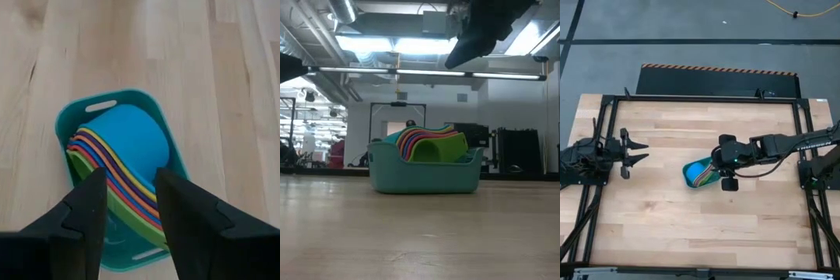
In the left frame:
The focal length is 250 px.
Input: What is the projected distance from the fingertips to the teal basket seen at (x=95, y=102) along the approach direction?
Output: 15.5 centimetres
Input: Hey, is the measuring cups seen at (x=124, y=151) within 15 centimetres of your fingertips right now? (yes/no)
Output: Yes
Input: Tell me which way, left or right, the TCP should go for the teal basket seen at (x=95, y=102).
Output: Left
